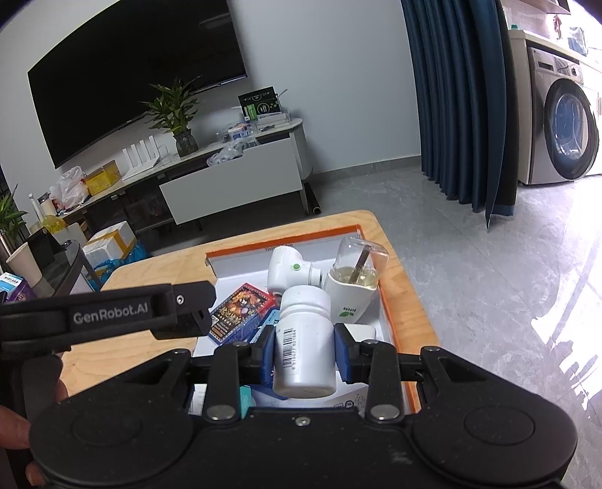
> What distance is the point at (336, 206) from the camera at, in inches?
Along the camera's viewing axis, the point at (336, 206) is 53.8 inches out.
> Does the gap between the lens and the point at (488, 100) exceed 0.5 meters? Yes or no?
Yes
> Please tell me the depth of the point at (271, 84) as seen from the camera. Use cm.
The z-distance from the camera to the point at (271, 84) is 125.9 centimeters.
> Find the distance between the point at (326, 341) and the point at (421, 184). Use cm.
The real-world distance between the point at (326, 341) and the point at (421, 184) is approximately 150.2 centimeters.
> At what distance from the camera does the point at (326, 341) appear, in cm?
The estimated depth of the point at (326, 341) from the camera is 12.4 centimeters.
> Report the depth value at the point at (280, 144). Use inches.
From where the picture was taken, the point at (280, 144) is about 41.2 inches away.
